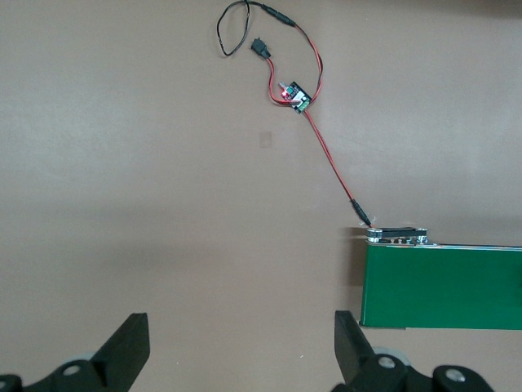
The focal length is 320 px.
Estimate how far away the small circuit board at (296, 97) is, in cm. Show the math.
Actual size ≈ 6.4 cm
Opposite edges: (281, 82), (306, 107)
Size in pixels = √((306 − 281)² + (107 − 82)²) = 35 px
Distance = focal length × actual size ÷ size in pixels = 320 × 6.4 ÷ 35 = 58.5 cm
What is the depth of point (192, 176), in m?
0.591
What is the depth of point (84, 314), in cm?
61.2
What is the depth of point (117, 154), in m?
0.582
